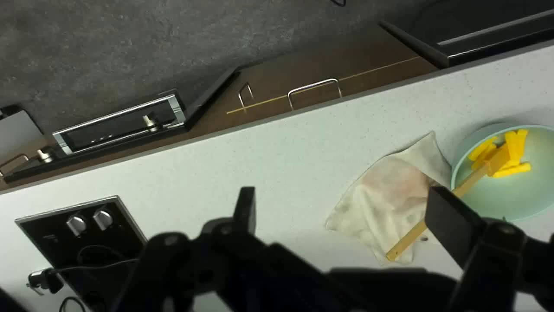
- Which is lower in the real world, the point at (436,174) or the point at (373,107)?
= point at (373,107)
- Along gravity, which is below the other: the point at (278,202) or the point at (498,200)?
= point at (278,202)
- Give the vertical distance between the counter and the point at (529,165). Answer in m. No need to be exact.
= 0.02
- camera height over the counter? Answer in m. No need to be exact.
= 0.53
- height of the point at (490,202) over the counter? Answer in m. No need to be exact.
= 0.03
